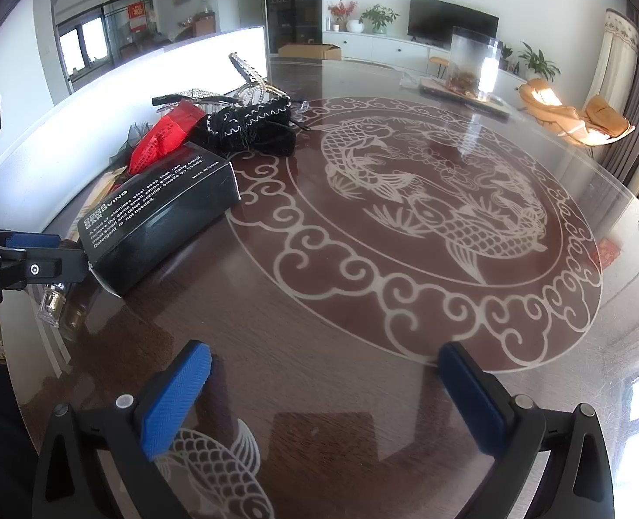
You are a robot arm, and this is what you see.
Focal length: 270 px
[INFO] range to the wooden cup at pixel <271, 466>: no wooden cup in this image
[INFO] pixel <267, 249> distance from viewpoint: 15.1 cm
[INFO] box visible: yes
